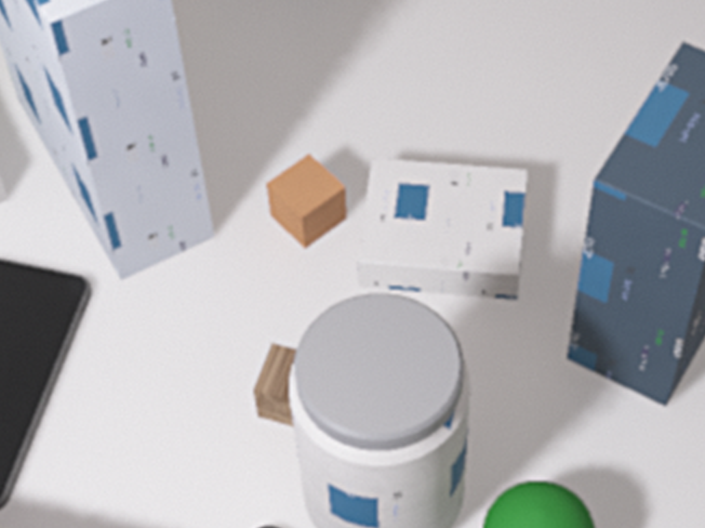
> Estimate the true distance between the spot at pixel (x=502, y=245) and the spot at pixel (x=286, y=394).
15.0 cm
> please estimate depth for the spot at pixel (x=7, y=29)
91.6 cm
> From where this photo was taken, how far away is the spot at pixel (x=50, y=139)?
95.7 cm
> Taking 200 cm as the threshold, is the spot at pixel (x=502, y=245) beyond it from the camera? True or false?
false
> For this image, determine the depth of the spot at pixel (x=286, y=394).
86.8 cm
> In the actual world, the spot at pixel (x=362, y=260) is how far from the spot at pixel (x=481, y=423)?
11.1 cm
> From this vantage point, how far off is the spot at pixel (x=481, y=423)?
89.0 cm
> camera to the spot at pixel (x=576, y=200) distance pls
96.8 cm
